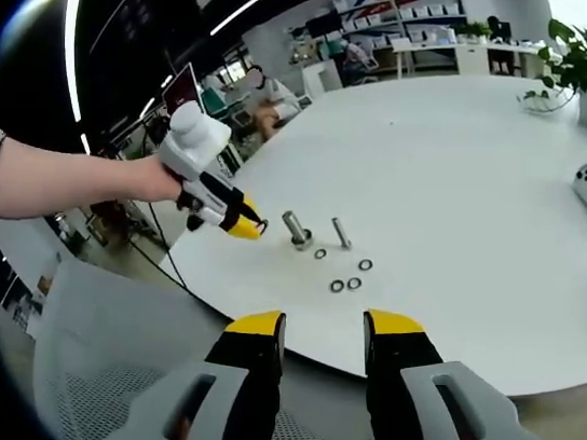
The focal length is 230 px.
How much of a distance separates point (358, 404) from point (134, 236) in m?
4.310

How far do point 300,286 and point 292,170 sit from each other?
1.140 feet

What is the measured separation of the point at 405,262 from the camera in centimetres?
26.8

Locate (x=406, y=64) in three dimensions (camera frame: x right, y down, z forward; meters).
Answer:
(2.068, -2.968, 3.197)

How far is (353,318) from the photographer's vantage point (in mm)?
248

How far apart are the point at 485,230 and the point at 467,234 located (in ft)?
0.095

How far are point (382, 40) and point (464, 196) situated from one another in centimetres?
504.6

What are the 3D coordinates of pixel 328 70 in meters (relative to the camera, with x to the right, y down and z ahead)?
(0.534, -2.493, 3.198)

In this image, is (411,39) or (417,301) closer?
(417,301)

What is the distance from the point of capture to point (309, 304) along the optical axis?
0.950 ft

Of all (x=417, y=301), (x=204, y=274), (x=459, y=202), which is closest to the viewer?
(x=417, y=301)

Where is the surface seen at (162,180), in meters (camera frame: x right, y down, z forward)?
(-0.164, -0.047, 0.249)

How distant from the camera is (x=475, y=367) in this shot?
135 millimetres

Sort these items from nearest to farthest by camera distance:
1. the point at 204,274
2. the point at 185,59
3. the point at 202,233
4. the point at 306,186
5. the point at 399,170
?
the point at 399,170 < the point at 204,274 < the point at 306,186 < the point at 202,233 < the point at 185,59

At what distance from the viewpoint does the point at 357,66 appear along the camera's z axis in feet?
10.940

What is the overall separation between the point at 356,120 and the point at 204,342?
28.70 inches

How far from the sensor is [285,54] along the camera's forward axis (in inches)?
167.79

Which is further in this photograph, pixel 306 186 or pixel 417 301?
pixel 306 186

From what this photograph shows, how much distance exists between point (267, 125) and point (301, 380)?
2.450 m

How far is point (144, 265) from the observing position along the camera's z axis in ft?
8.046

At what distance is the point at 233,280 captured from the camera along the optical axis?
38.8cm

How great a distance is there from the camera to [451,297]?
204 mm

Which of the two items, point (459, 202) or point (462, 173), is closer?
point (459, 202)
